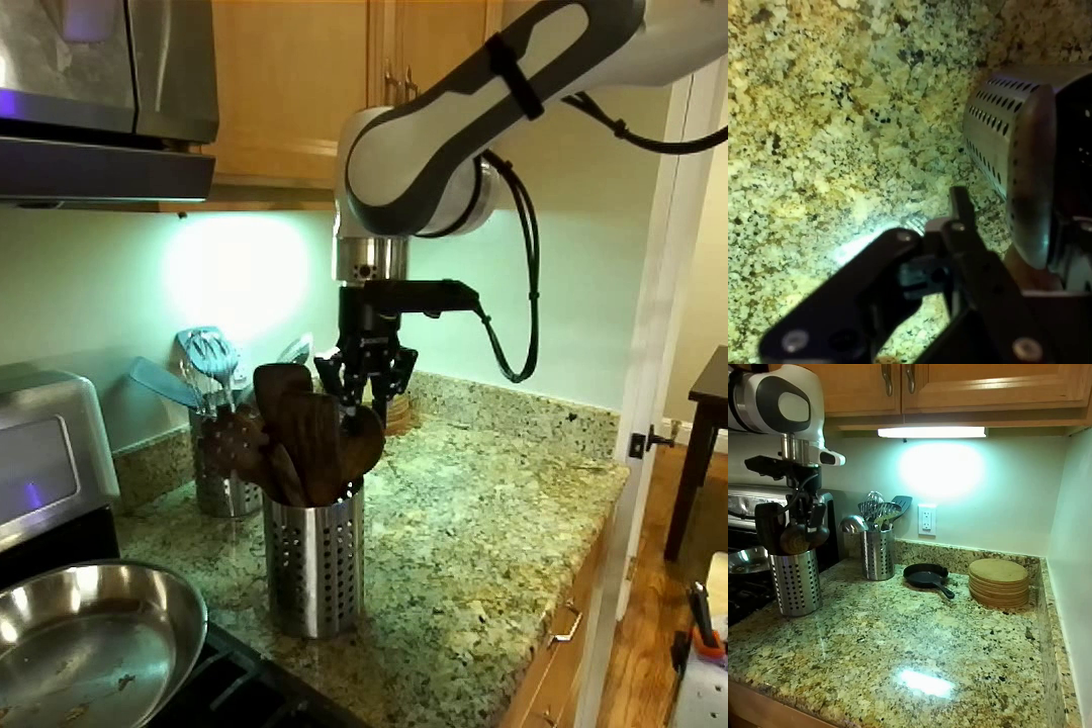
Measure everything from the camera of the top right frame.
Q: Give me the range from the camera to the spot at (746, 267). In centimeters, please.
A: around 41.9 cm
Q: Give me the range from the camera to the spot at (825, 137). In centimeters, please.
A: around 37.9 cm
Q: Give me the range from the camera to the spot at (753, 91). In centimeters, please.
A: around 36.5 cm
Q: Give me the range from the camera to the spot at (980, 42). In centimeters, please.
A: around 35.5 cm
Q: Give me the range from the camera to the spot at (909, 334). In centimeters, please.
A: around 45.9 cm
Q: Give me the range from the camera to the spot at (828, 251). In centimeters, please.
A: around 41.6 cm
